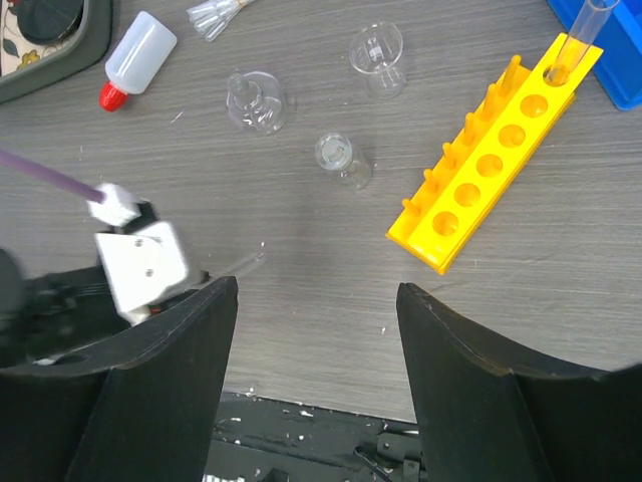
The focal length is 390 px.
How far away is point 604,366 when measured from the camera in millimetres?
379

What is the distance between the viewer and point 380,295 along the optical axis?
0.453 m

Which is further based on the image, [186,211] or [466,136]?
[186,211]

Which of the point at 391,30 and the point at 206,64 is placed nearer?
the point at 391,30

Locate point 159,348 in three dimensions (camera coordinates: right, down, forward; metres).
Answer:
(-0.033, 0.022, 0.080)

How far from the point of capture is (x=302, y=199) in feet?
1.631

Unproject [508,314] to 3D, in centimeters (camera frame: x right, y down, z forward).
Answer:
(19.5, 7.8, 41.0)

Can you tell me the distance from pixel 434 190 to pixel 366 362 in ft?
0.682

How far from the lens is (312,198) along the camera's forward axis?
49.3 cm

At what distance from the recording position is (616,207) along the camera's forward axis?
39.0 cm

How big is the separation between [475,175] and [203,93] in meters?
0.406

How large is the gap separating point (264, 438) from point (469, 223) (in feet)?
1.156

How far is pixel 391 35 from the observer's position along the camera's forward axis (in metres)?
0.426

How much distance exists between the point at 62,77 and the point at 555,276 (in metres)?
0.777

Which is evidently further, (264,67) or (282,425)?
(264,67)

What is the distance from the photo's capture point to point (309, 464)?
0.454 meters

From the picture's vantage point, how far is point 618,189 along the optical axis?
391 mm

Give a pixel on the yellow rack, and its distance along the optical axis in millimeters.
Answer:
(492,171), 348 millimeters
